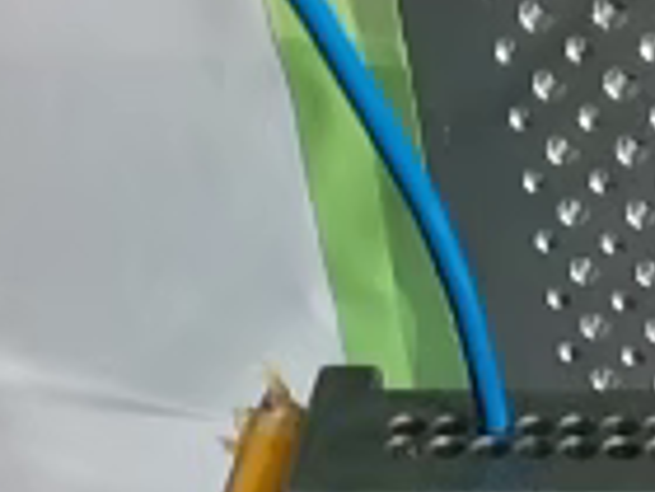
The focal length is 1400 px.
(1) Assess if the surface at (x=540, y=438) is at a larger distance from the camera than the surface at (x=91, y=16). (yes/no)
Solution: no
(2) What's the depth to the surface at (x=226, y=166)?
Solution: 0.444 metres
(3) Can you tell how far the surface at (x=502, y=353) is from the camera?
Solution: 0.432 metres
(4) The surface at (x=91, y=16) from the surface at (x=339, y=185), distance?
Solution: 0.090 metres
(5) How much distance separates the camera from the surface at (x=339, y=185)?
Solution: 0.422 metres
